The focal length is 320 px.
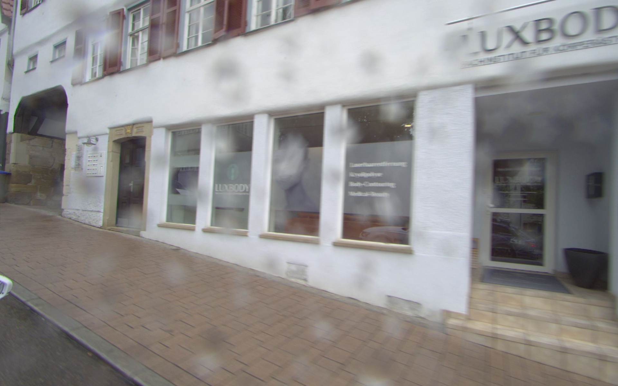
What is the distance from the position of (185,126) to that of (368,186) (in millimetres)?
4247

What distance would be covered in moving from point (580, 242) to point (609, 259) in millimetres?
952

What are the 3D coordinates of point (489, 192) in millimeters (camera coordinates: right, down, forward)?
(3263, -162, 5803)

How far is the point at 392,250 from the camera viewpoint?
4291mm

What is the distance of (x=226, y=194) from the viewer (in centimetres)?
618

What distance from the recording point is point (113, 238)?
693cm

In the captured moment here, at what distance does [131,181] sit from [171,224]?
2.01m

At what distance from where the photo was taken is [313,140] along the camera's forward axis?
7.93 metres

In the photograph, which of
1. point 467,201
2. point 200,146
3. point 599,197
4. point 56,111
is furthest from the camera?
point 56,111

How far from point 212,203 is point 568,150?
245 inches

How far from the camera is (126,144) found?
26.6ft

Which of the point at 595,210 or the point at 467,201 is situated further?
the point at 595,210

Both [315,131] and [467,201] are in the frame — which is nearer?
[467,201]

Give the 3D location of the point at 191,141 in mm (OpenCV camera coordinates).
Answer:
(-2877, -1404, 7681)

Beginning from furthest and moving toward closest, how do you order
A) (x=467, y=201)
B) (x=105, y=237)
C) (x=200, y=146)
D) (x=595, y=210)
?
(x=200, y=146)
(x=105, y=237)
(x=595, y=210)
(x=467, y=201)

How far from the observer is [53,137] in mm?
12481

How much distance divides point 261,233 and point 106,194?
16.6 feet

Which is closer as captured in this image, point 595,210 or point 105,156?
point 595,210

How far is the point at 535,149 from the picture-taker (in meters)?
5.29

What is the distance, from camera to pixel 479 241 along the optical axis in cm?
542

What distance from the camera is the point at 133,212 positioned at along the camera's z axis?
305 inches

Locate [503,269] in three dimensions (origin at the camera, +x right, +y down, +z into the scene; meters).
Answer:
(3.42, 1.16, 5.64)

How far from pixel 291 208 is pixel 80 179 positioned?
22.5 feet
